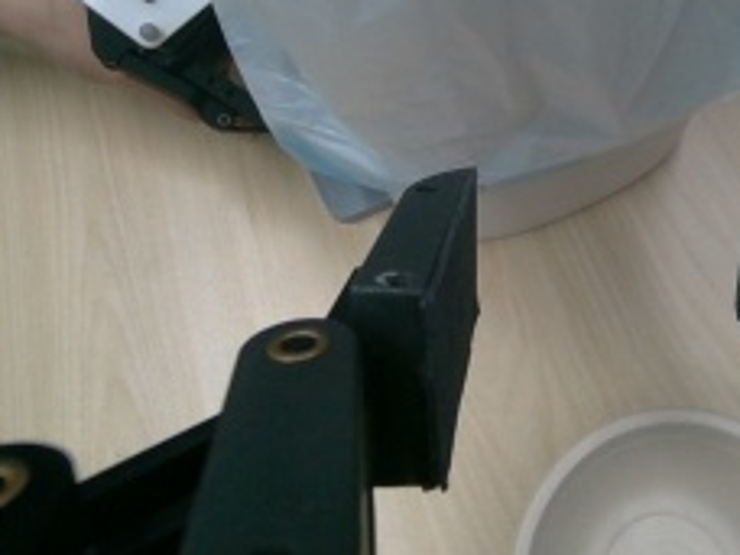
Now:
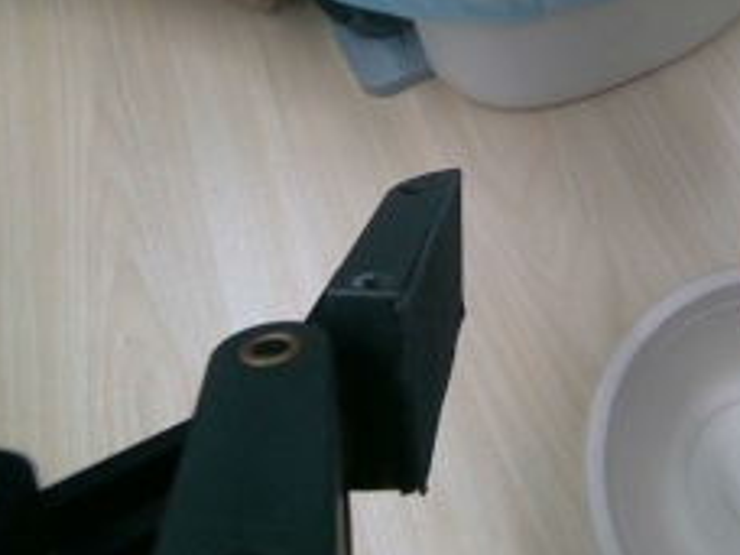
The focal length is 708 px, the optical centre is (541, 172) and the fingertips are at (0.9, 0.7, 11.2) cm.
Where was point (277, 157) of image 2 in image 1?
[254, 280]
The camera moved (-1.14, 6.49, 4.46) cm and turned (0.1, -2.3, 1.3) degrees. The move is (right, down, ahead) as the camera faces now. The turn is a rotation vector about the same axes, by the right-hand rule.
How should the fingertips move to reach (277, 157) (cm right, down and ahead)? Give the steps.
Same point in image 1: (254, 280)
Lens distortion: small
Corrected for the turn = (254, 280) rotated by (-0.1, 2.3, -1.3) degrees = (289, 286)
Parallax in y = 286 - 157 = 129 px
Pixels from centre = 286 - 172 = 114 px
Depth = (focal length * move down - pixels from centre * move ahead) / parallax = (708 * 6.49 - 114 * 4.46) / 129 = (4594.92 - 508.44) / 129 = 4086.48 / 129 = 31.7 cm
Right of the camera = (x - centre x) * depth / focal length = (277 - 541) * 31.7 / 708 = -11.8 cm
Down from the camera = (y - centre y) * depth / focal length = (157 - 172) * 31.7 / 708 = -0.7 cm
From the fingertips = (right, down, depth) - fingertips = (-11.8, -0.7, 31.7) - (0.9, 0.7, 11.2) = (-12.7, -1.4, 20.5) cm
Is that point where the fingertips would close? no
